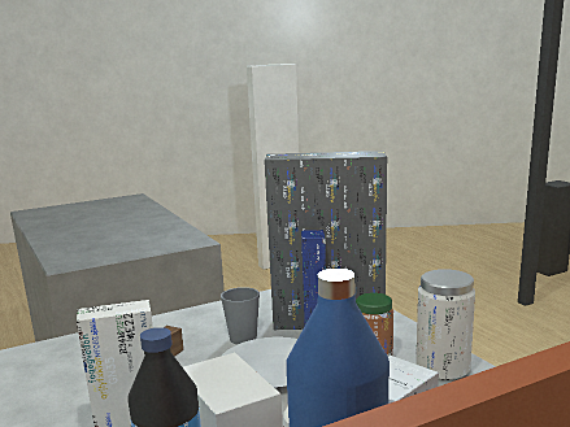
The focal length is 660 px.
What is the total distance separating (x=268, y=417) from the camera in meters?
0.784

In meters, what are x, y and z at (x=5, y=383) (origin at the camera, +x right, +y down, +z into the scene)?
(-0.431, 0.263, 1.017)

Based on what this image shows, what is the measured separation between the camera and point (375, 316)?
0.984 m

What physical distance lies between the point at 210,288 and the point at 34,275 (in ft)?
1.787

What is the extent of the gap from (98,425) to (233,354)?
0.194 metres

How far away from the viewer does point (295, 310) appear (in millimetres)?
1151

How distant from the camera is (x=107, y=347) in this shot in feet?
2.622

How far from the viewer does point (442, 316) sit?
3.049 ft

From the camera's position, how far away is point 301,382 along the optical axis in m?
0.521

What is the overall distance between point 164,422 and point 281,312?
1.734 ft

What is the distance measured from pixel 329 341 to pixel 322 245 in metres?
0.538

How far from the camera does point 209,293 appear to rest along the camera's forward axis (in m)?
1.947

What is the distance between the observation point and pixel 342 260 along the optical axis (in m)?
1.123

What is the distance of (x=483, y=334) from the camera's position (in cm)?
270.9

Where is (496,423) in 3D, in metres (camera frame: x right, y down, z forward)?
(0.093, 0.092, 0.277)

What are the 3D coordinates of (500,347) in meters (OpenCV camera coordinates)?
(0.871, 0.538, 2.587)

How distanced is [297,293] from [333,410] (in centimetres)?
62.9
